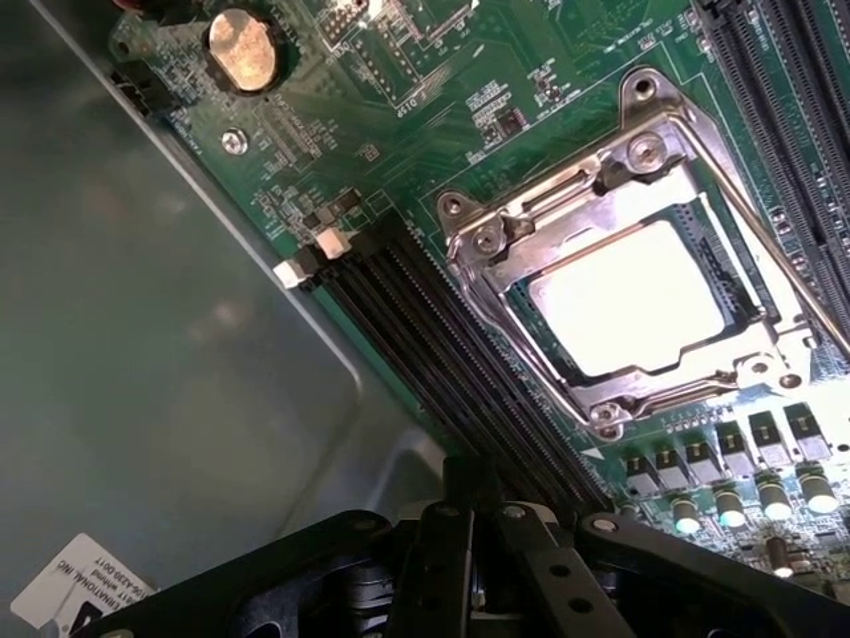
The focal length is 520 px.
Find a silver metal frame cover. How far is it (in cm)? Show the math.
Position in the image: (624, 253)
Edges: (519, 356), (752, 207)
Size in the image = sqrt((752 - 519)^2 + (356 - 207)^2) = 277 px
Actual size ≈ 7.4 cm
Distance = focal length * actual size / size in the image = 520 * 7.4 / 277 = 13.9 cm
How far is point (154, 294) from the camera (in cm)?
14.1
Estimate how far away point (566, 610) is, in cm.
6.9
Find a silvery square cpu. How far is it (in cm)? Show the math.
Position in the image: (638, 299)
Edges: (560, 343), (700, 271)
Size in the image = sqrt((700 - 560)^2 + (343 - 271)^2) = 157 px
Actual size ≈ 4.2 cm
Distance = focal length * actual size / size in the image = 520 * 4.2 / 157 = 13.9 cm
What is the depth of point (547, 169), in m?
0.136
